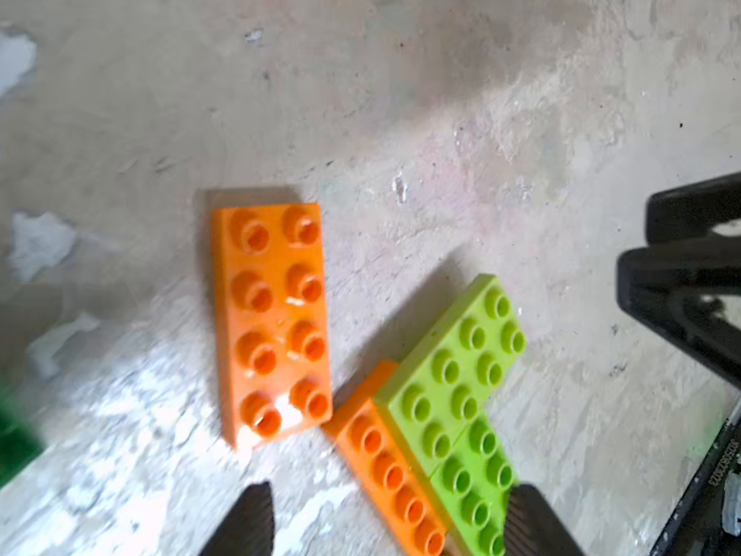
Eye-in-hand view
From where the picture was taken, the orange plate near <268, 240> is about 5.9 inches away.
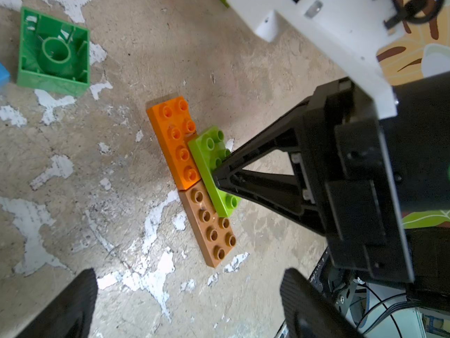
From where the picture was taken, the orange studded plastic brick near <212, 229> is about 7.4 inches away.
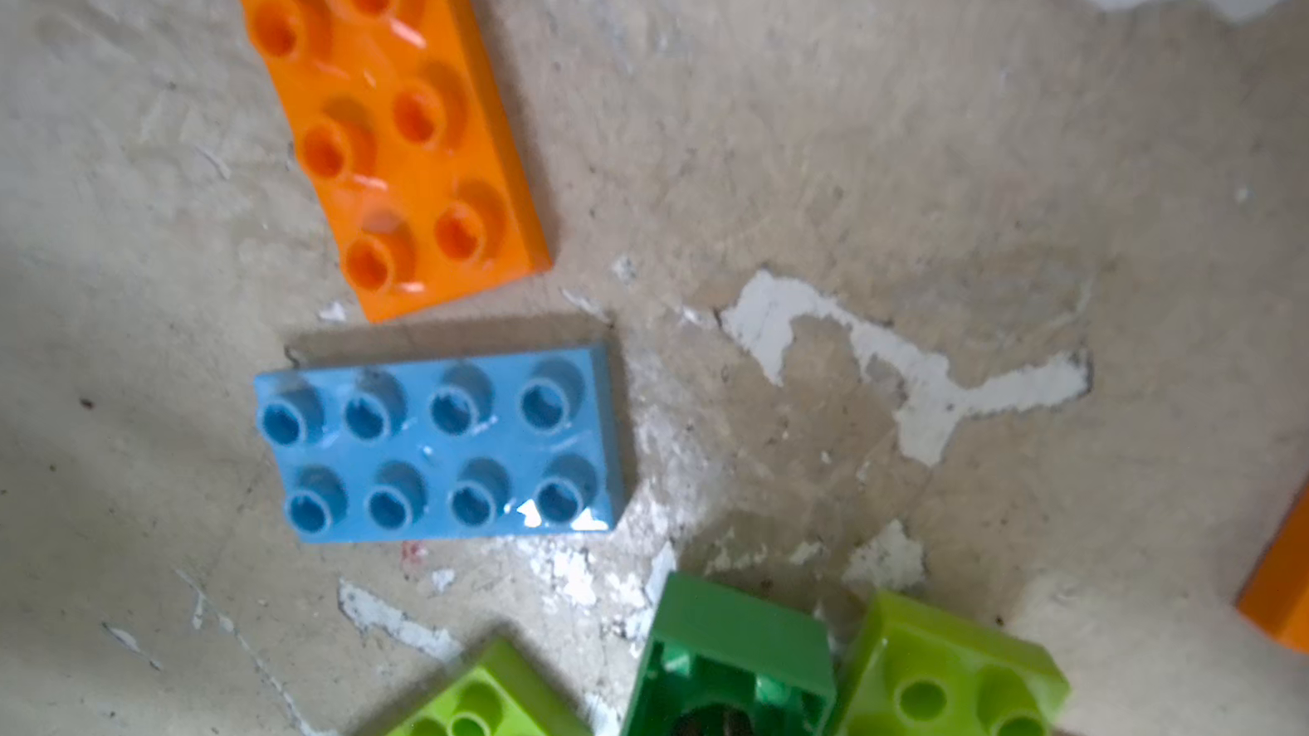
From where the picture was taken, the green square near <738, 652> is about 3.6 inches away.
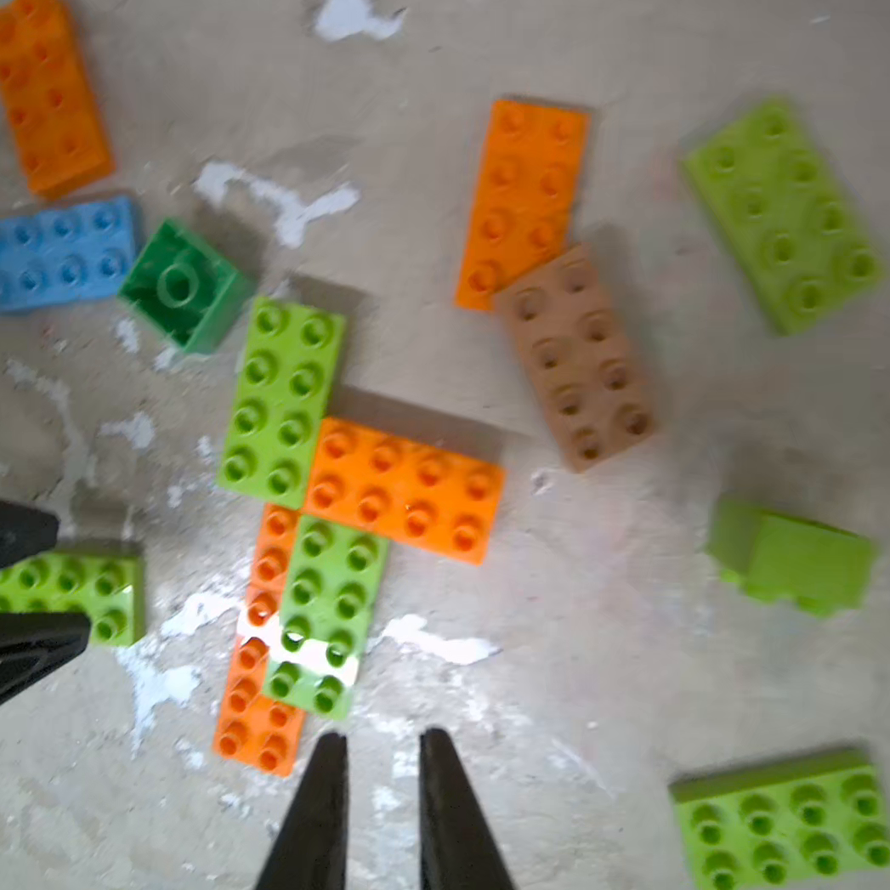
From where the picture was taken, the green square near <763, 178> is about 7.0 inches away.
